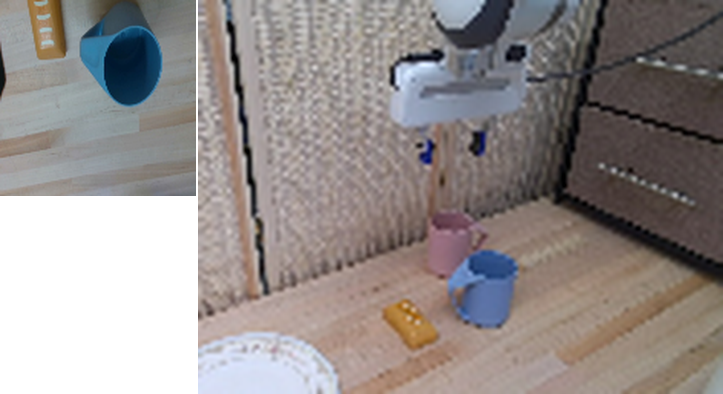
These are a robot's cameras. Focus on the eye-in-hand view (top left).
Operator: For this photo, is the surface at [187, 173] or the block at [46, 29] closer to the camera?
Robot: The block at [46, 29].
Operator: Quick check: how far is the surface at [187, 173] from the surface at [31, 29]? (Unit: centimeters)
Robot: 40.8 centimeters.
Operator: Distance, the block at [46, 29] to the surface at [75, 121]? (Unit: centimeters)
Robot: 15.4 centimeters.
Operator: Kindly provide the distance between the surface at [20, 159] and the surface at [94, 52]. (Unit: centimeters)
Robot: 28.7 centimeters.
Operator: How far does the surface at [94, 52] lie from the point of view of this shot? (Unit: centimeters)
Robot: 24.2 centimeters.
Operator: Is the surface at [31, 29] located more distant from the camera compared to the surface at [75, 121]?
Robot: No.
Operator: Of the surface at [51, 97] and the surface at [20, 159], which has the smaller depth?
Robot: The surface at [51, 97].
